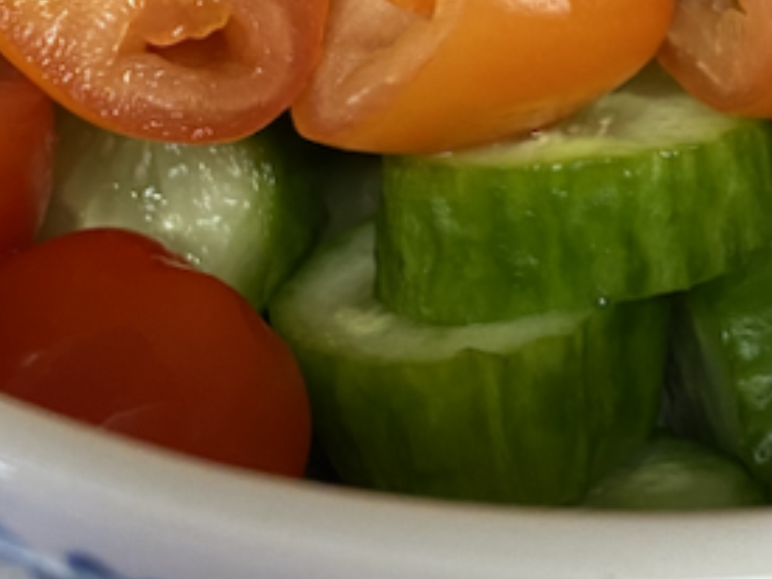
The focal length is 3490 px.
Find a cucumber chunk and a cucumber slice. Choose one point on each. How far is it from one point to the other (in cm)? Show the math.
Cucumber chunk: pixel (467, 389), depth: about 22.4 cm
Cucumber slice: pixel (576, 209), depth: about 22.6 cm
Difference in the image plane: about 1.3 cm
Depth difference = 22.6 - 22.4 = 0.2 cm
Distance = sqrt(difference in the image plane^2 + depth difference^2) = sqrt(1.3^2 + 0.2^2) = 1.3 cm
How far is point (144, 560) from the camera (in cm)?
18.2
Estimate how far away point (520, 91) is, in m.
0.23
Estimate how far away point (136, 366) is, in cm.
21.6
